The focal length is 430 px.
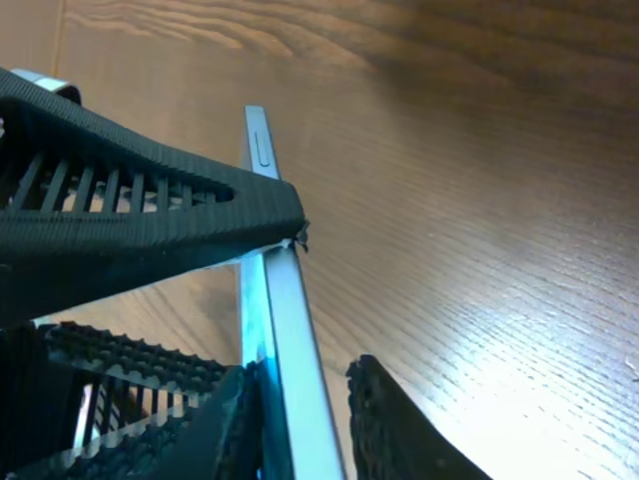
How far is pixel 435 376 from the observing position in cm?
24.1

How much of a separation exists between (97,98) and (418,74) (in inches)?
17.62

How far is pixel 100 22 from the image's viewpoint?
52.3cm

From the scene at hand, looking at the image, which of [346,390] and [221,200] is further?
[346,390]

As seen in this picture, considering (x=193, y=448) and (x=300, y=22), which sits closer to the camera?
(x=193, y=448)

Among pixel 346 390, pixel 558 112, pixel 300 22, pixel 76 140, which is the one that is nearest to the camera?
pixel 76 140

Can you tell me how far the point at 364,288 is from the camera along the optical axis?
0.891ft

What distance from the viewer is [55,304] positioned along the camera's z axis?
65mm

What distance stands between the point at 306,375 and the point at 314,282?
0.730 ft

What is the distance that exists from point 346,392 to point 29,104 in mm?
247

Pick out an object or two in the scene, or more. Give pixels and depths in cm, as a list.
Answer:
- phone (274, 286): 8.7 cm

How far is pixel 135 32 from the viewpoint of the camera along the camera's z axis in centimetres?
46.3

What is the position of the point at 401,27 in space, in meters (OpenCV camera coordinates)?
(0.047, -0.124, 0.254)

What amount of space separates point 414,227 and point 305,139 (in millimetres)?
104

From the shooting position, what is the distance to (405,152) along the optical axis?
0.253 m

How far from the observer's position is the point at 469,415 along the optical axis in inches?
9.03

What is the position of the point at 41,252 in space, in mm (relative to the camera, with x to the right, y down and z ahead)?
(-39, 2, 58)

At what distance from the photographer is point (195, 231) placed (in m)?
0.074
